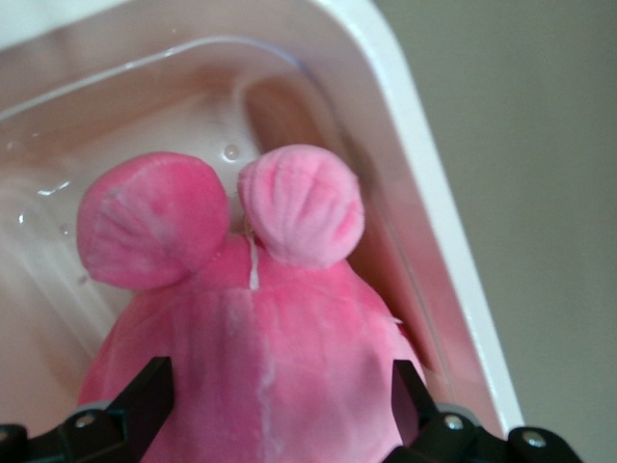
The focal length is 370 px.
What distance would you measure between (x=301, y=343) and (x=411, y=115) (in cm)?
10.2

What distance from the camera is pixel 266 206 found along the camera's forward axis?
0.167 m

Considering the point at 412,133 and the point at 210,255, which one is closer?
the point at 412,133

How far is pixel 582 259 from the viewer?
347 millimetres

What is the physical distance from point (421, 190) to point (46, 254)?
0.756 feet

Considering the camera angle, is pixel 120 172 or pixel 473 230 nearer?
pixel 120 172

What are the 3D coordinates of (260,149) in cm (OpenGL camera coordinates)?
(-3.4, 5.6, -25.1)

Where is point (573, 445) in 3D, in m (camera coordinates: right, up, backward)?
(0.283, -0.229, -0.400)

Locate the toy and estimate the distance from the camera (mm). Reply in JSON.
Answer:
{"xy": [261, 318], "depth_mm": 163}

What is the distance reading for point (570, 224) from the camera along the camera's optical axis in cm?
33.4

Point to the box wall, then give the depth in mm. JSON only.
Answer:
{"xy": [424, 193], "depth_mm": 142}

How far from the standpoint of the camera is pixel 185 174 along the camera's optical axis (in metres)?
0.166

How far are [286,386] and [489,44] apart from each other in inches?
10.95

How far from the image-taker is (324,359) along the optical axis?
160 mm

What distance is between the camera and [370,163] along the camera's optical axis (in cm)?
16.7

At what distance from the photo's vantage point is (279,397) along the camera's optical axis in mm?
151

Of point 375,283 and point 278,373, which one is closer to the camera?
point 278,373

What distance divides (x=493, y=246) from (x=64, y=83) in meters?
0.315

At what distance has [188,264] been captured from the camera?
0.170 metres
